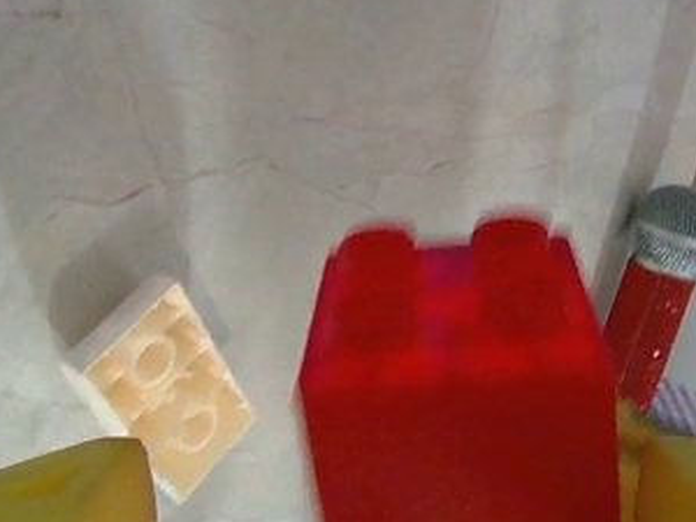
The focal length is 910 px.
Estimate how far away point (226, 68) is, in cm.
24.9
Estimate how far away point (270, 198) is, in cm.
27.9
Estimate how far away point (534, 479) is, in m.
0.087
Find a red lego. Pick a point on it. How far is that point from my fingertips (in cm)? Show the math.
Where the fingertips would meet: pixel (393, 487), depth ≈ 9.3 cm
Red lego: pixel (458, 381), depth ≈ 8.3 cm
Ahead = object depth − fingertip depth = 8.3 − 9.3 = -1.0 cm
Right of the fingertips ≈ 0.6 cm
Down from the fingertips ≈ -1.3 cm
Straight-line distance = √(ahead² + right² + down²) = √((-1.0)² + 0.6² + (-1.3)²) = 1.7 cm
